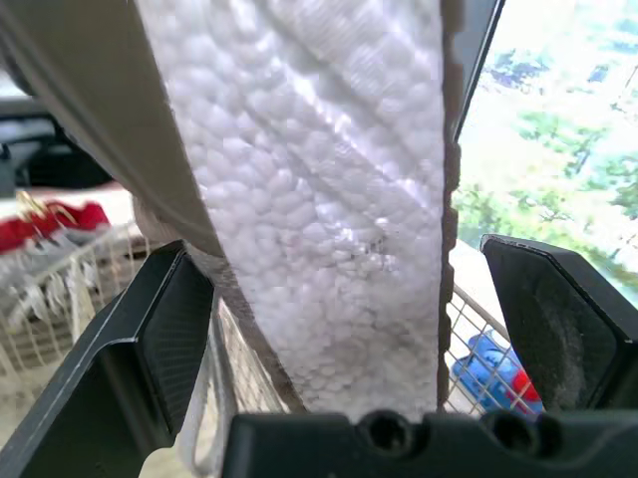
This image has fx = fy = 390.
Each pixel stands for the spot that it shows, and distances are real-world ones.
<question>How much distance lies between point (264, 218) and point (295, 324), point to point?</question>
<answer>0.8 in</answer>
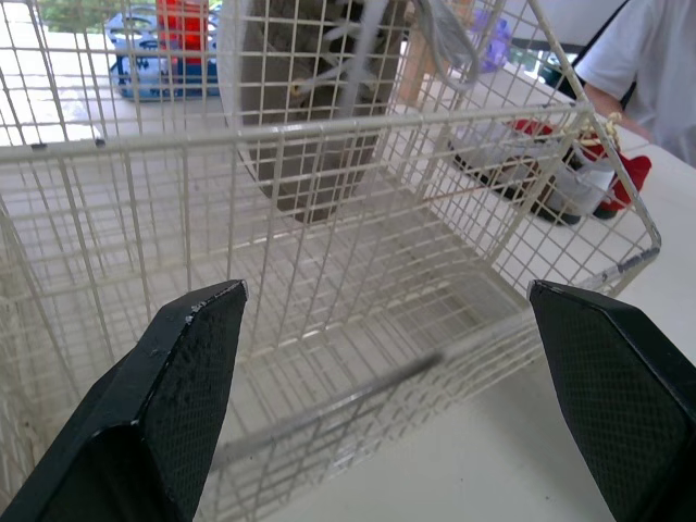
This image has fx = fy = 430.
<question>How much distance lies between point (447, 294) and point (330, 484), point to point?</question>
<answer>6.0 in</answer>
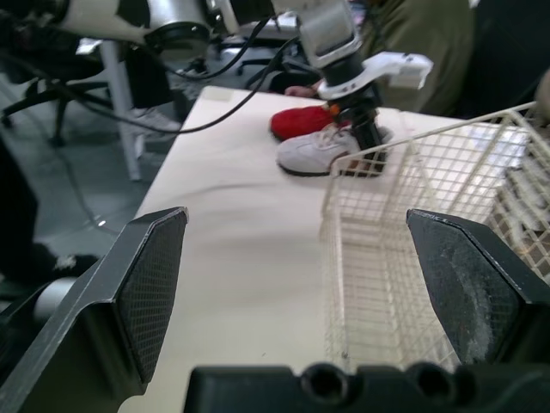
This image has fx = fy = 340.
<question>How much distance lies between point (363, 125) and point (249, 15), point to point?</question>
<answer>6.6 in</answer>
